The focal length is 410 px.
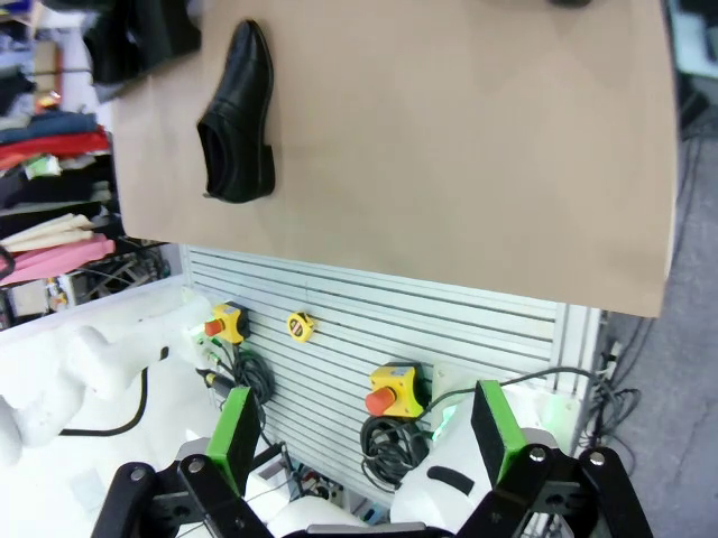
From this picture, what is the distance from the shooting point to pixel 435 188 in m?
0.43

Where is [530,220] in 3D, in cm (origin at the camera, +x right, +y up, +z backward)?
(16.7, 5.4, -37.6)

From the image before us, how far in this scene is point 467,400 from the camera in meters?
0.60

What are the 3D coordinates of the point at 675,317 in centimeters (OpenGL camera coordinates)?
(94.3, -12.7, -95.4)

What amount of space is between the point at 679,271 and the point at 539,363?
0.78 m

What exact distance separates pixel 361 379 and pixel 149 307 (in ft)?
5.29

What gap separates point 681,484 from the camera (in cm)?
99.3

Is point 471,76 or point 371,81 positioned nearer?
point 471,76

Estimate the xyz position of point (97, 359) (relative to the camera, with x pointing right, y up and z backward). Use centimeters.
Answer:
(-59.8, -19.1, -78.2)

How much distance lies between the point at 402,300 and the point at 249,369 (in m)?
0.52

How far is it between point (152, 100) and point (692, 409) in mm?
1758

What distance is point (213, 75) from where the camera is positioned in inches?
24.13

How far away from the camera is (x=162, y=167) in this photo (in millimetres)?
793

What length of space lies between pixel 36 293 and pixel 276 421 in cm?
335.6

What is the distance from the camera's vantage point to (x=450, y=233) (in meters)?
0.43

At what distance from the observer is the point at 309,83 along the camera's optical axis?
49.4 centimetres

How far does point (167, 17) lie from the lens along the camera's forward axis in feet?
1.80

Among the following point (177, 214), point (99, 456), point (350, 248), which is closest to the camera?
point (350, 248)

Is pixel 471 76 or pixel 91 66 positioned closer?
pixel 471 76

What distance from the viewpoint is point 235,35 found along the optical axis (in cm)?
51.0

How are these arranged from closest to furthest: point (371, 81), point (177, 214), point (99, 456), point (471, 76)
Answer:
point (471, 76), point (371, 81), point (177, 214), point (99, 456)

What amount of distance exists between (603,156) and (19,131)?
2001mm

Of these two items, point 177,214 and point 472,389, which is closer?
point 472,389
